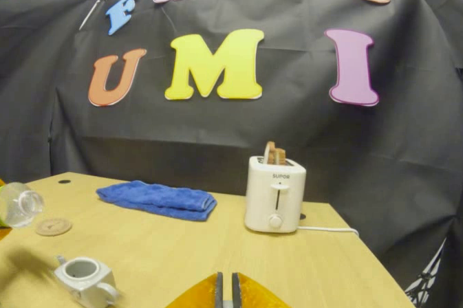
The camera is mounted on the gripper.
The white toaster — how wide is it in reality, in millimetres? Digits only.
=> 127
Give me the depth of the white toaster. Give it in millimetres. Digits only.
=> 459
i need the depth for the blue towel
Give it in millimetres. Digits only.
=> 580
